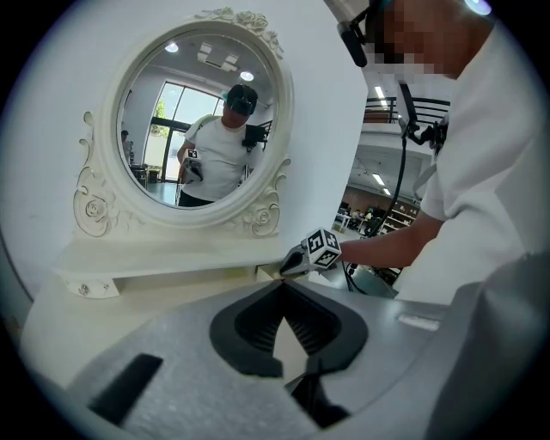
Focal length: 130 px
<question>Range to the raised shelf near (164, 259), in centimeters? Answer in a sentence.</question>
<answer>From the lens, the raised shelf near (164, 259) is about 25.4 cm away.</answer>
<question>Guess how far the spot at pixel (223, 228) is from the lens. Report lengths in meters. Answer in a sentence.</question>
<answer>The spot at pixel (223, 228) has a depth from the camera of 0.402 m.</answer>
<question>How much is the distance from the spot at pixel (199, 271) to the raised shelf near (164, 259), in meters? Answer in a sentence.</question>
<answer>The raised shelf near (164, 259) lies at a distance from the spot at pixel (199, 271) of about 0.137 m.</answer>
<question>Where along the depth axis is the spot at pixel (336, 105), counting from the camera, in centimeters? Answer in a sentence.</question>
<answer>The distance between the lens and the spot at pixel (336, 105) is 50.8 cm.</answer>
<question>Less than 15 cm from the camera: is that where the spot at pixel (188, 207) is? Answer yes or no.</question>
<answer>no</answer>
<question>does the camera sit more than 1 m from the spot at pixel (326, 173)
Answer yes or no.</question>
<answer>no</answer>
